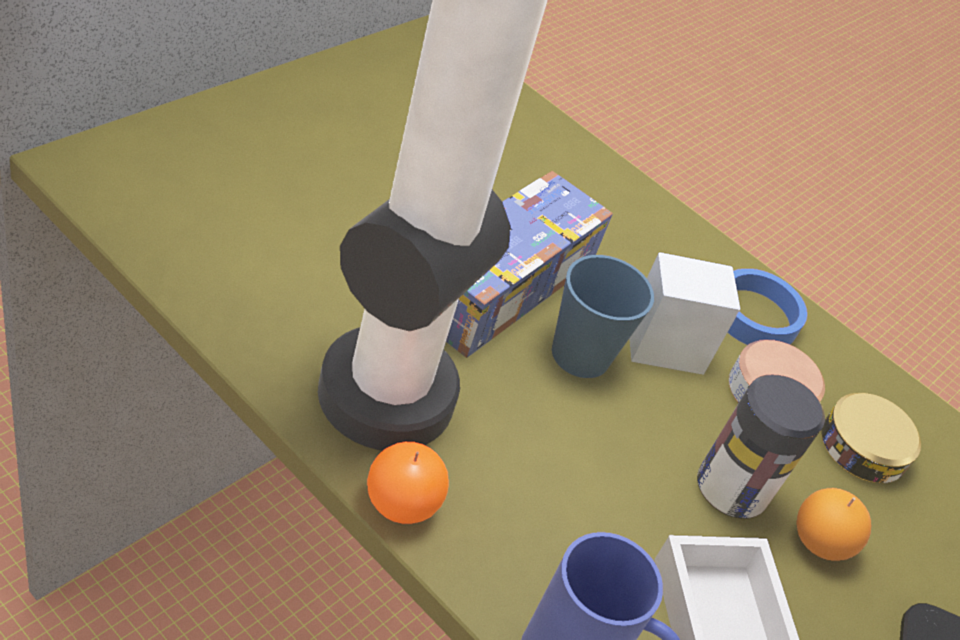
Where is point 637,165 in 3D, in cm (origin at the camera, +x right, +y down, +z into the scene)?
(37.6, -36.8, 273.8)

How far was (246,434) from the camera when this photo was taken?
1.797 m

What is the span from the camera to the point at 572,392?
1.047 meters

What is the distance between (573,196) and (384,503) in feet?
1.308

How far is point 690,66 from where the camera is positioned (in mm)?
3111

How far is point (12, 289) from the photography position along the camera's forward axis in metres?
1.210

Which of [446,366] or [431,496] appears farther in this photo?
[446,366]

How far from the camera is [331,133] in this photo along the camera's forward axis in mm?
1227

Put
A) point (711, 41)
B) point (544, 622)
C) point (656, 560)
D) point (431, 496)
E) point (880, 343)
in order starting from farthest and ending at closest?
point (711, 41)
point (880, 343)
point (656, 560)
point (431, 496)
point (544, 622)

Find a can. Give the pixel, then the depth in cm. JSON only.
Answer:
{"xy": [760, 445], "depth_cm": 92.2}

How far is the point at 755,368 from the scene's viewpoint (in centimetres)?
107.4

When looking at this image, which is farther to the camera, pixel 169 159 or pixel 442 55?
pixel 169 159

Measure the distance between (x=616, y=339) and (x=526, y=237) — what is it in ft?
0.435

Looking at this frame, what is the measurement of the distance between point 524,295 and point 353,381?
200mm

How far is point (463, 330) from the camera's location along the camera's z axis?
40.56 inches

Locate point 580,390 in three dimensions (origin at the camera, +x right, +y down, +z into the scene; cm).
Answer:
(9.2, 6.5, 105.1)

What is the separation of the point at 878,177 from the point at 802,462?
2.087 meters

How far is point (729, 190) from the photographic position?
2.755 m
